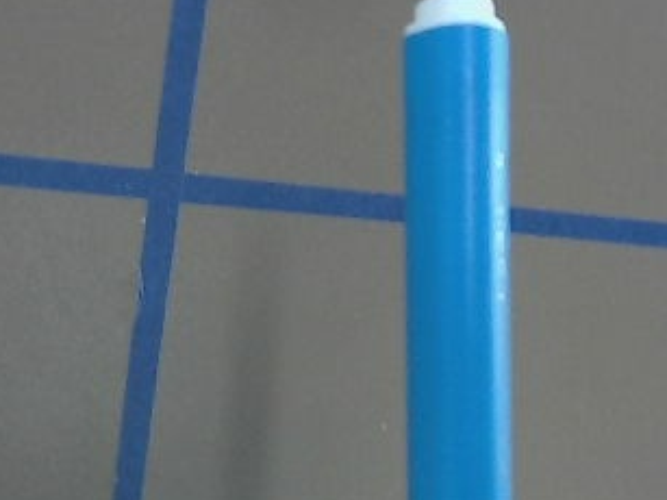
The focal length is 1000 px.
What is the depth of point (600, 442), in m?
0.401
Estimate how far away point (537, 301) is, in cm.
37.0
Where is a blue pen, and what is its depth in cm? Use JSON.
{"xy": [455, 40], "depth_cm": 12.5}
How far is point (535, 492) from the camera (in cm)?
40.3
